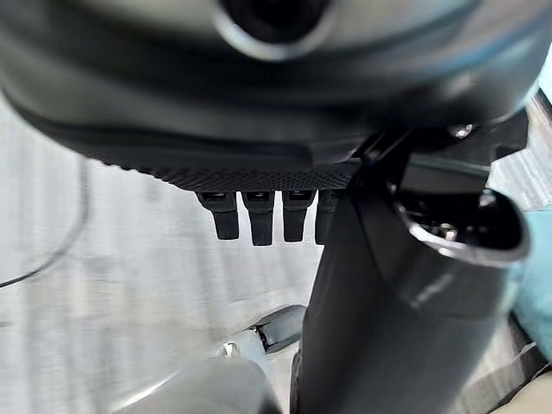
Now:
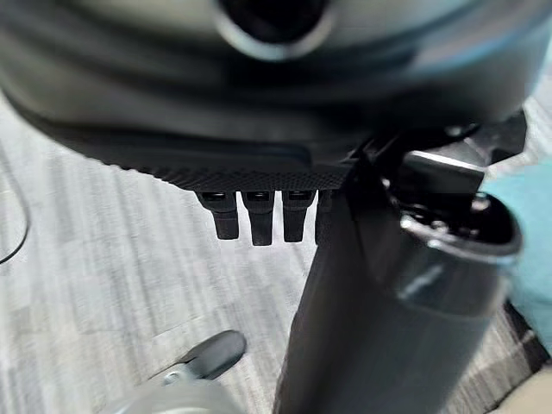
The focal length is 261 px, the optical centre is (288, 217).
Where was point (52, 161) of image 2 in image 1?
hidden
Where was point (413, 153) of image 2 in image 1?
moved
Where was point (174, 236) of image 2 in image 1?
hidden
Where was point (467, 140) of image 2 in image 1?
moved
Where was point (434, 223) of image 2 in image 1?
on the gripper
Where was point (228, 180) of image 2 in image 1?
on the gripper
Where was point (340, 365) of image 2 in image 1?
on the gripper
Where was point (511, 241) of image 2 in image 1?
on the gripper
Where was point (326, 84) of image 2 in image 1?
on the gripper
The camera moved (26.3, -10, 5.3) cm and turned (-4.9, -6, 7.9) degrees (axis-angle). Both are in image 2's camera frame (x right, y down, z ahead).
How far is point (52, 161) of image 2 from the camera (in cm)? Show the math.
In image 1: hidden, so can't triangulate
Estimated depth ~ 65.6 cm
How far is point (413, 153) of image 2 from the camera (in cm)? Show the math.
In image 1: it moved, so can't triangulate
Estimated depth ~ 5.5 cm
